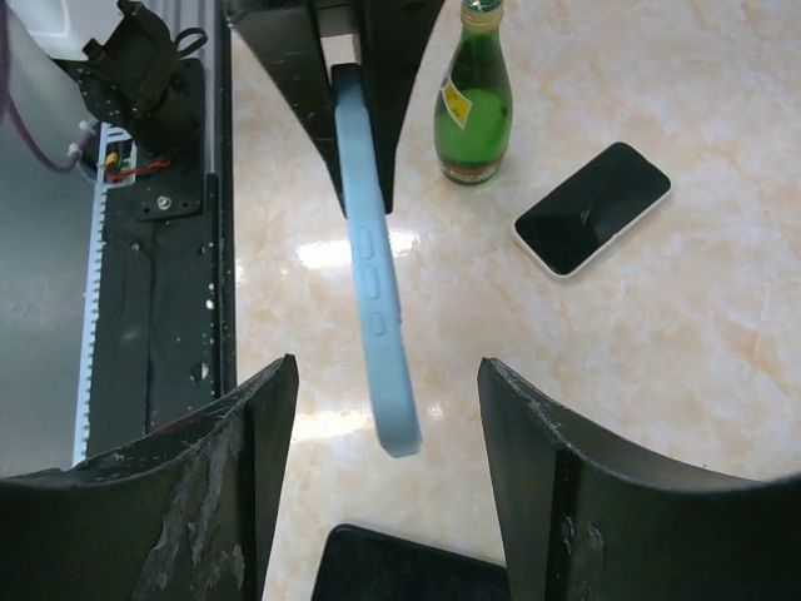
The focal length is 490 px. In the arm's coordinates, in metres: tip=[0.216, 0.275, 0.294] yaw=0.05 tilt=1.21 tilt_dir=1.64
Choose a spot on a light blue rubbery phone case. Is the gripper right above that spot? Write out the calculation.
Light blue rubbery phone case: at (373, 268)
Going straight down, the gripper lands at: (388, 371)
Gap right in the picture ~ -0.004 m
Gap up in the picture ~ 0.032 m
Picture right, in the arm's axes = (cos(yaw), sin(yaw)) = (cos(0.05), sin(0.05)) = (0.999, 0.050)
Picture up, in the arm's axes = (-sin(yaw), cos(yaw)) = (-0.050, 0.999)
Move = gap right * picture right + gap up * picture up = -0.004 * (0.999, 0.050) + 0.032 * (-0.050, 0.999) = (-0.006, 0.032) m
Goal = tip + move = (0.216, 0.275) + (-0.006, 0.032) = (0.210, 0.307) m
Distance to move = sqrt((-0.006)**2 + 0.032**2) = 0.033 m
Lined up (within 0.02 m)? 0.033 >= 0.02, so no
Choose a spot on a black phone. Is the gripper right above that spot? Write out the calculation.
Black phone: at (618, 187)
Going straight down, the gripper lands at: (388, 371)
Gap right in the picture ~ 0.198 m
Gap up in the picture ~ 0.225 m
Picture right, in the arm's axes = (cos(yaw), sin(yaw)) = (cos(0.05), sin(0.05)) = (0.999, 0.050)
Picture up, in the arm's axes = (-sin(yaw), cos(yaw)) = (-0.050, 0.999)
Move = gap right * picture right + gap up * picture up = 0.198 * (0.999, 0.050) + 0.225 * (-0.050, 0.999) = (0.187, 0.235) m
Goal = tip + move = (0.216, 0.275) + (0.187, 0.235) = (0.403, 0.510) m
Distance to move = sqrt(0.187**2 + 0.235**2) = 0.300 m
Lined up (within 0.02 m)? 0.300 >= 0.02, so no
